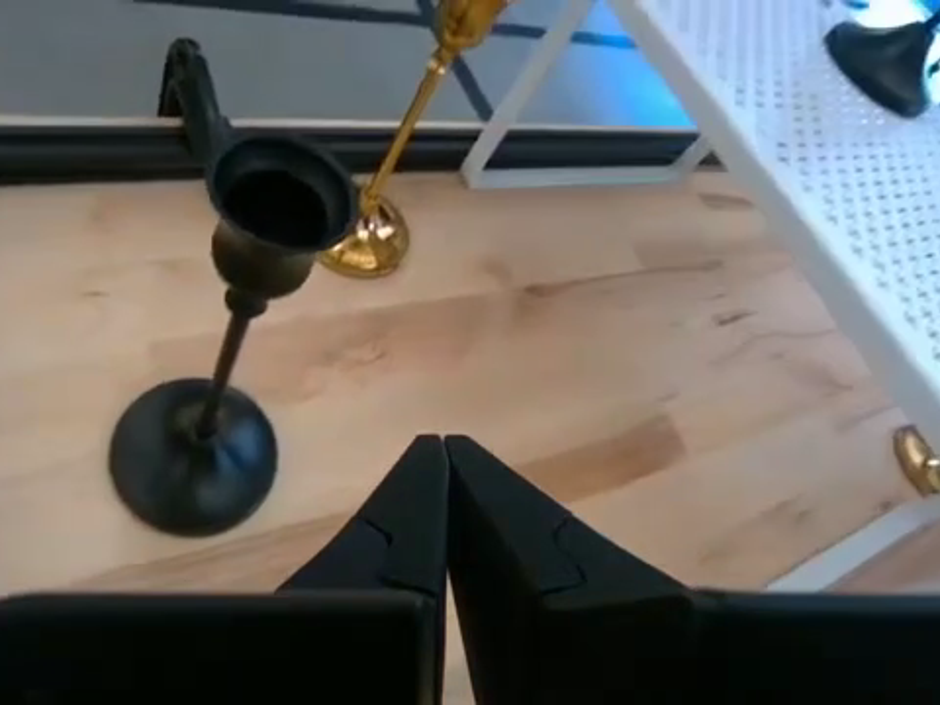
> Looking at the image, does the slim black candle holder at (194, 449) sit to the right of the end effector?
no
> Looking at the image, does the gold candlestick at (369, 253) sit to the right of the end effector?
no
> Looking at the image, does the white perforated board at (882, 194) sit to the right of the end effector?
yes
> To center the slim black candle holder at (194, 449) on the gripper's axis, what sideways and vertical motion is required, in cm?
left 9 cm, down 7 cm
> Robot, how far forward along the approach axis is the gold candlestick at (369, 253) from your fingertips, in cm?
25 cm
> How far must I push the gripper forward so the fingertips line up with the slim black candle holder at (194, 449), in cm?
13 cm
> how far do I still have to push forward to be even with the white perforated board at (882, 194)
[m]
0.20 m
